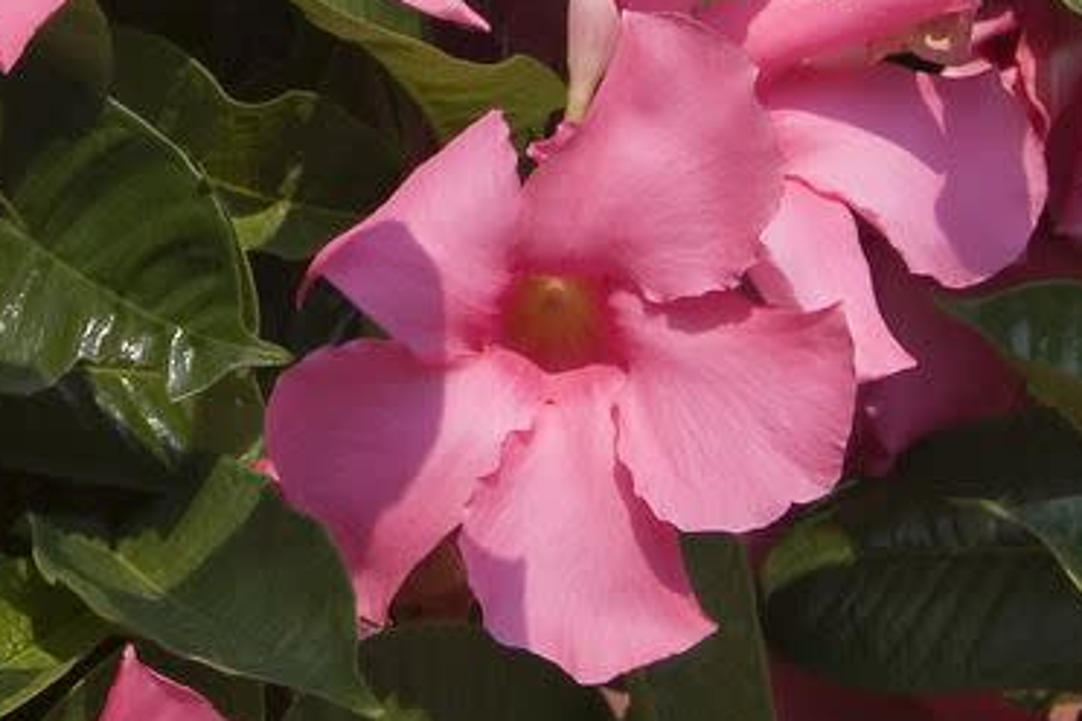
The depth of the pink flower at (571, 364) is 105 centimetres.
Side to side, the width of the pink flower at (571, 364) is about 9 centimetres.
